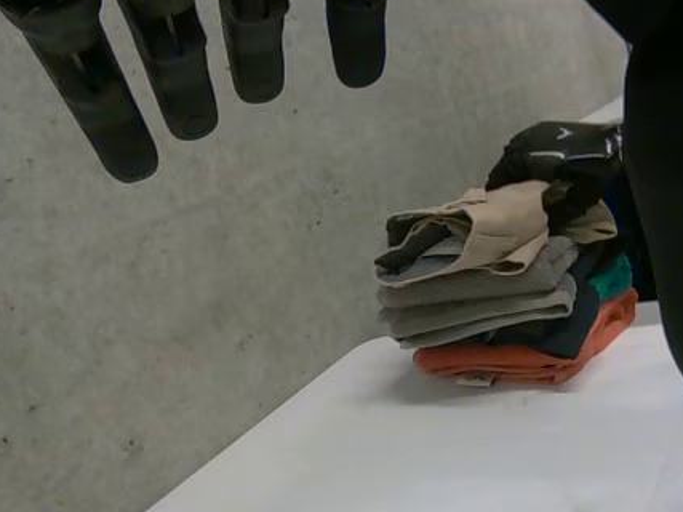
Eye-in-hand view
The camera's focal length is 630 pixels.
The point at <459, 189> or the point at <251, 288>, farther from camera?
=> The point at <459, 189>.
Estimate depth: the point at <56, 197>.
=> 71.2 cm.
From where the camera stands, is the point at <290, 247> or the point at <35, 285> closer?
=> The point at <35, 285>.
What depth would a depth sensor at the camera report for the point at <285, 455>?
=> 71.1 cm.
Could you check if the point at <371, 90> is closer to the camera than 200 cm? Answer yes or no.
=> Yes.
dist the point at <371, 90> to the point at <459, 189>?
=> 31.8 cm.
